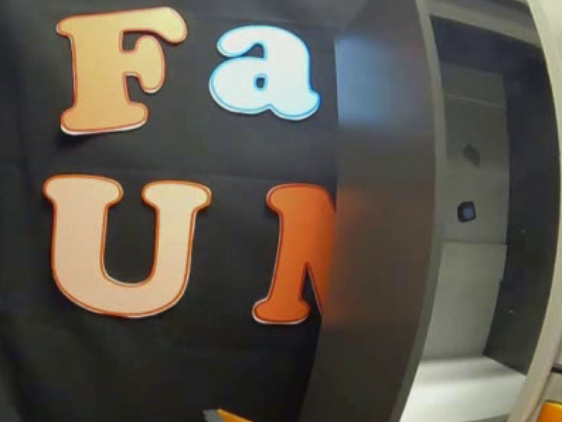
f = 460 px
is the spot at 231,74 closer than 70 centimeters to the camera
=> No.
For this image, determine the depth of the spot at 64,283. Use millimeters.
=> 820 millimeters or so.
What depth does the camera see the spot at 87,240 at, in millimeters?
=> The camera is 831 millimeters from the spot at 87,240.
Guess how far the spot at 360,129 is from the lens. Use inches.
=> Around 28 inches.
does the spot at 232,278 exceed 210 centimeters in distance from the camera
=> No.
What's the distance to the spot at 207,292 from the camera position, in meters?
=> About 0.88 meters.
